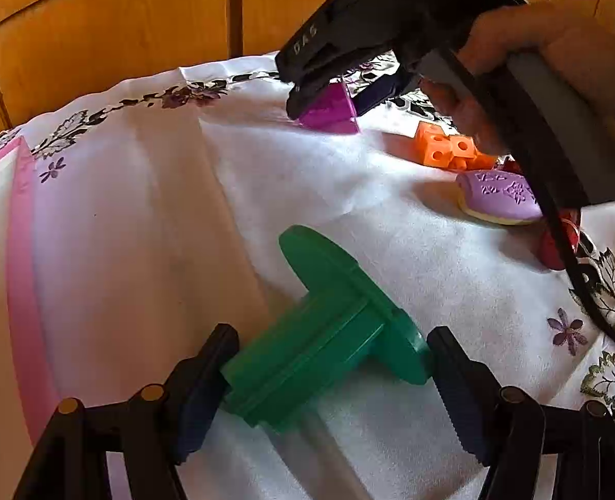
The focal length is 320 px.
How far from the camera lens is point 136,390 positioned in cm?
10.3

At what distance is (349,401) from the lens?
0.355 feet

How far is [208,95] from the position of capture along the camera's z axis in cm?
27.0

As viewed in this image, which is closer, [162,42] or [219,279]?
[219,279]

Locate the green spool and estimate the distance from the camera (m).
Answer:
[330, 337], 0.092 m

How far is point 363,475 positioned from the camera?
8.9cm

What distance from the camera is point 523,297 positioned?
0.459ft

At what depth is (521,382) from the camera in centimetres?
10.9

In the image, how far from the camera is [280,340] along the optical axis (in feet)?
0.309

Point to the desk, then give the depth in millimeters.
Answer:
[129,245], 150 millimeters

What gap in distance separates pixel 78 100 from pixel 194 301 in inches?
13.61

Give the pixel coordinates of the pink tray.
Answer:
[20,256]

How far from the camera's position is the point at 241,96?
0.268 meters

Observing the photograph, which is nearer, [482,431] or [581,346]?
[482,431]

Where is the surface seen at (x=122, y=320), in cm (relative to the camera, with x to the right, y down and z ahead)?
(-8.4, 3.1, 12.2)

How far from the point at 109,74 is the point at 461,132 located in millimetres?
450

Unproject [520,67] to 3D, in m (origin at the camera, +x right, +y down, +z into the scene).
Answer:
(0.071, -0.063, 0.076)

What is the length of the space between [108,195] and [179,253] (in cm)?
7.9

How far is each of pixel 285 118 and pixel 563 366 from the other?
25.7 centimetres

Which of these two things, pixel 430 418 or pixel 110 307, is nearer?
pixel 430 418
